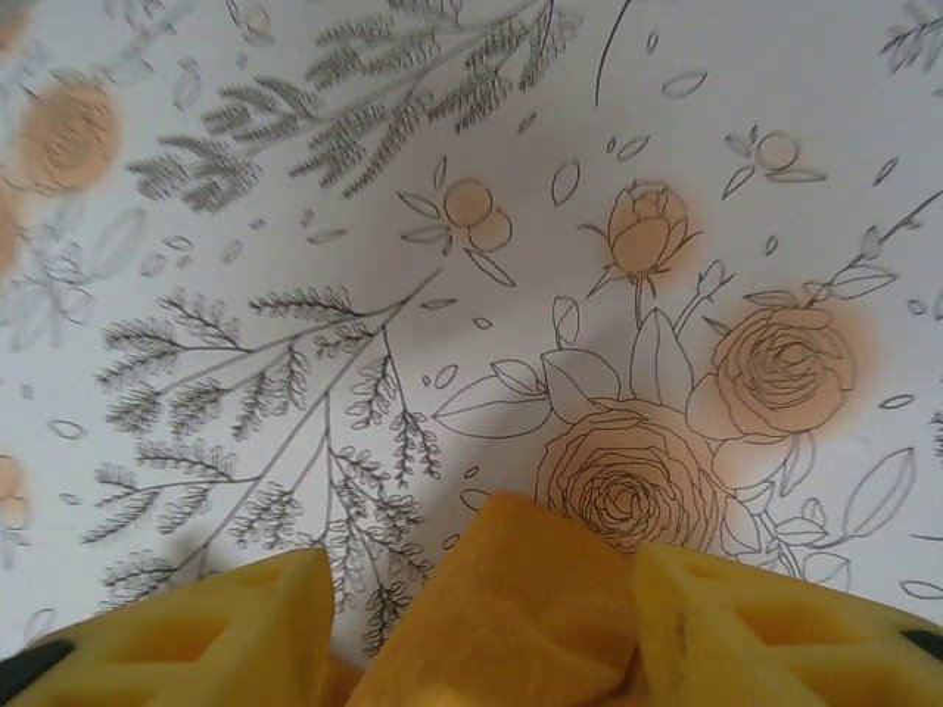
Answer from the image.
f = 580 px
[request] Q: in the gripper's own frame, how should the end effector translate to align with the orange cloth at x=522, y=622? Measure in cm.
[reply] 0.7 centimeters to the right / 1.0 centimeters down
